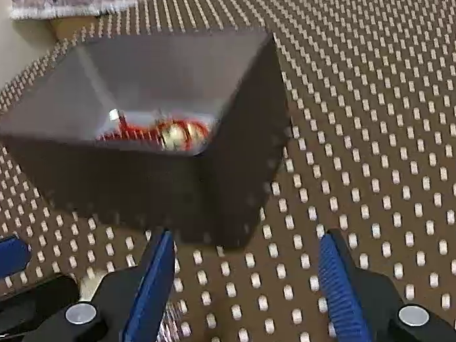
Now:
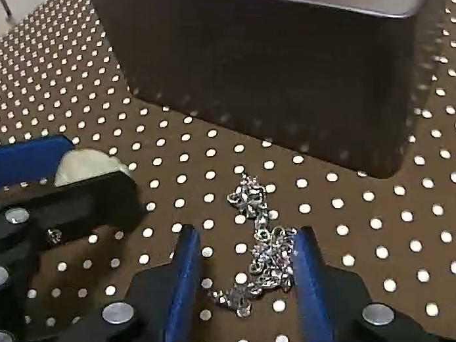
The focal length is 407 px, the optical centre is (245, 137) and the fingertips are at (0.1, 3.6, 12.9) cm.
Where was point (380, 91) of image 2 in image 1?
[210, 195]
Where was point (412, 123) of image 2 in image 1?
[260, 200]
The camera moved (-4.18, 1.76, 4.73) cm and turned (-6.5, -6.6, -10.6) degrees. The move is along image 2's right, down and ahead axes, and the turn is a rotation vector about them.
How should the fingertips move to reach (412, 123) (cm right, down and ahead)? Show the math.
Same point in image 1: (260, 200)
Lens distortion: too large to triangulate
Depth by eye ≈ 14.6 cm
Right of the camera ≈ 6.4 cm
Down from the camera ≈ -0.5 cm
From the fingertips = (right, down, depth) − fingertips = (6.4, -0.5, 14.6) − (0.1, 3.6, 12.9) = (6.3, -4.1, 1.7) cm
Between the fingers? no
